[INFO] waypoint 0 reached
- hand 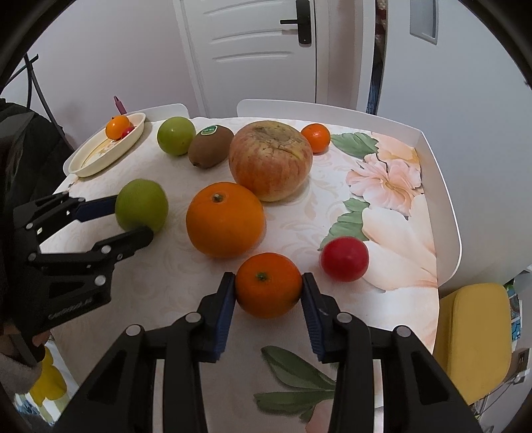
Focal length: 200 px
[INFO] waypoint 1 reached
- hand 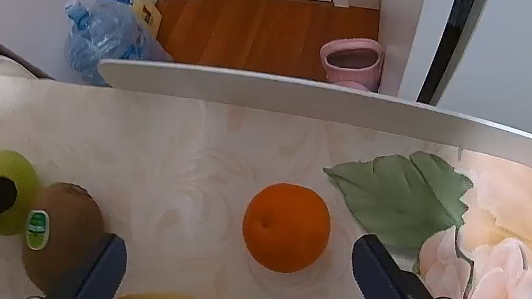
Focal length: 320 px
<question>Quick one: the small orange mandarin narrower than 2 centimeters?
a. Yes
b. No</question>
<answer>b. No</answer>
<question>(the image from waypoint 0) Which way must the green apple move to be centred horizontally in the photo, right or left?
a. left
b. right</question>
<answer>b. right</answer>
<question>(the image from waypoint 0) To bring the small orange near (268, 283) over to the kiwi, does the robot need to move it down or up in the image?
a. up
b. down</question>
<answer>a. up</answer>
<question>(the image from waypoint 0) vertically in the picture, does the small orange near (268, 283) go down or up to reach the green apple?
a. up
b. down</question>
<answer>a. up</answer>
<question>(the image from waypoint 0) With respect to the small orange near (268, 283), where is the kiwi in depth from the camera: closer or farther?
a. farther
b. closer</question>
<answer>a. farther</answer>
